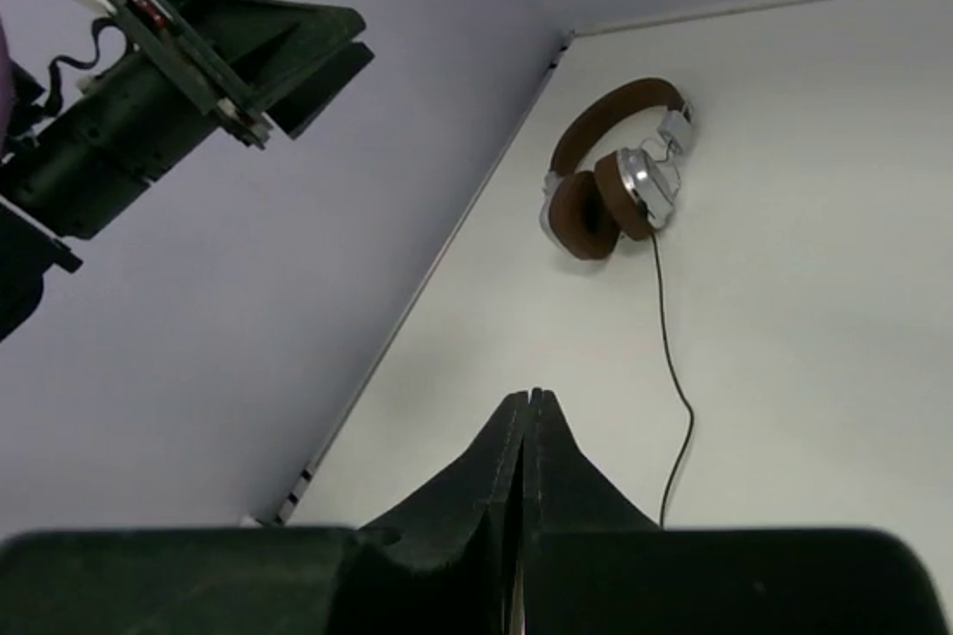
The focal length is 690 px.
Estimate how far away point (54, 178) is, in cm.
35.2
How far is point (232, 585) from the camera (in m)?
0.032
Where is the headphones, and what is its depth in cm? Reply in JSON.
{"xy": [627, 195], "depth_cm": 55.7}
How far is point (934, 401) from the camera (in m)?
0.394
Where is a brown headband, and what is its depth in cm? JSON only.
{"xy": [639, 95], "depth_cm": 70.7}
